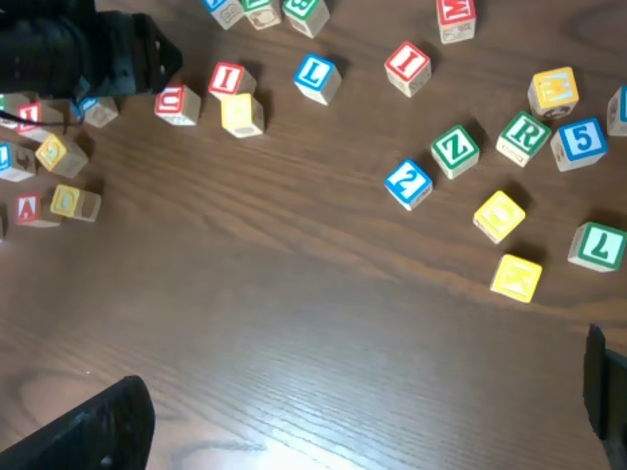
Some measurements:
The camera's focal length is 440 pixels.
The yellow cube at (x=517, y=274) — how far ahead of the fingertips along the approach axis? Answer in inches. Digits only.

8.9

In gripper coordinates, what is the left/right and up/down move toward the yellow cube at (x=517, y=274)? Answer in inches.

right 5.0 / down 3.7

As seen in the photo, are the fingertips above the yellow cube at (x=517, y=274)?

no

